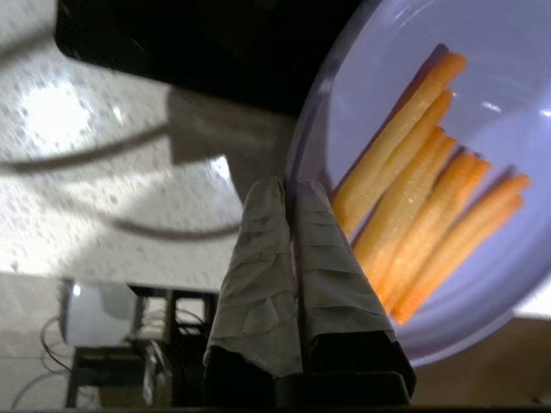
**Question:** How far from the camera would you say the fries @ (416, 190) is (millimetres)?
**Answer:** 185 mm

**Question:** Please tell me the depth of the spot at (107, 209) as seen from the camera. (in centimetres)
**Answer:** 17.6 cm

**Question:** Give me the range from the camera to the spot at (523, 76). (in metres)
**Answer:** 0.190 m

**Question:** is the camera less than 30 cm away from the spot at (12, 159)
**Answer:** Yes

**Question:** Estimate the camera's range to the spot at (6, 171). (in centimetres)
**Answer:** 15.5 cm

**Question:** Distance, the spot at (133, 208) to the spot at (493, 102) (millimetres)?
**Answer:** 185 mm

